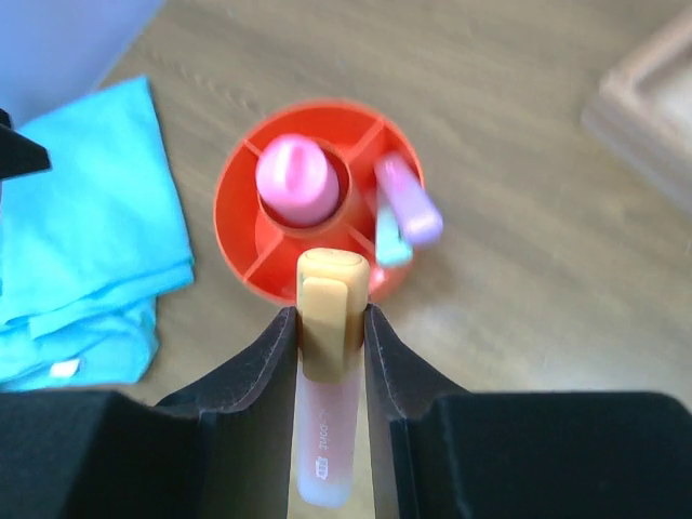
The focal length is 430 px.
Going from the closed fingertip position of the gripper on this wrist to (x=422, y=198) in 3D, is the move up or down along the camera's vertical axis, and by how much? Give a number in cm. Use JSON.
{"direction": "up", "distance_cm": 5.7}

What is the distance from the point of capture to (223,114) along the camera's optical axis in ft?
1.469

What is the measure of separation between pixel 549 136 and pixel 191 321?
0.360 m

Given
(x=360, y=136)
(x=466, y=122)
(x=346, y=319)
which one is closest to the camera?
(x=346, y=319)

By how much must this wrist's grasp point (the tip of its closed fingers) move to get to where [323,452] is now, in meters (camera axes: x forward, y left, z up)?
(0.017, 0.004, -0.055)

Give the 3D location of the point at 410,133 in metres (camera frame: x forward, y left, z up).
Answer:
(0.391, -0.057, 0.118)

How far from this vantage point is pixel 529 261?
1.116 feet

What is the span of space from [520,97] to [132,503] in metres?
0.414

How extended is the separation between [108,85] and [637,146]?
549 mm

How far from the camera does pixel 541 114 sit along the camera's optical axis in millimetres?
367

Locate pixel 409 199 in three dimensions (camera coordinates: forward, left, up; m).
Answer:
(0.256, -0.036, 0.037)

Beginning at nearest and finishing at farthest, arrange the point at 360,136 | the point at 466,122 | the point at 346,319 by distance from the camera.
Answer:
the point at 346,319, the point at 360,136, the point at 466,122

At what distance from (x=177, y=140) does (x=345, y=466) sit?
398mm

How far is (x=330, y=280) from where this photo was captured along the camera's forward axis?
13.1cm

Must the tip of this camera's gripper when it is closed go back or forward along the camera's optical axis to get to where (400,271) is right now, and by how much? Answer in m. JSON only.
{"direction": "forward", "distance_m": 0.173}

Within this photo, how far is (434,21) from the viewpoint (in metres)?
0.415

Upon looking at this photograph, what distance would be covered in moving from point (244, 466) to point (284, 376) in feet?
0.127

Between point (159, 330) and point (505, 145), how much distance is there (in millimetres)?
360

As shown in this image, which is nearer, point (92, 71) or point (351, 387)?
point (351, 387)

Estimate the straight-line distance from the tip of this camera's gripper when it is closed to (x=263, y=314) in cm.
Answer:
24.5

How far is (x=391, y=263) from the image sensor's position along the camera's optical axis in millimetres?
253

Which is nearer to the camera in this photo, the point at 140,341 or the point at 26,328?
the point at 140,341

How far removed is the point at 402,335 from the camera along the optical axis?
0.349m

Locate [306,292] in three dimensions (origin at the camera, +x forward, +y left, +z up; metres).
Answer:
(0.133, 0.013, -0.010)

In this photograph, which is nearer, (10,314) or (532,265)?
(532,265)

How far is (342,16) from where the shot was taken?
442mm

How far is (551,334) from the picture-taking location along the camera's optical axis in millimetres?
323
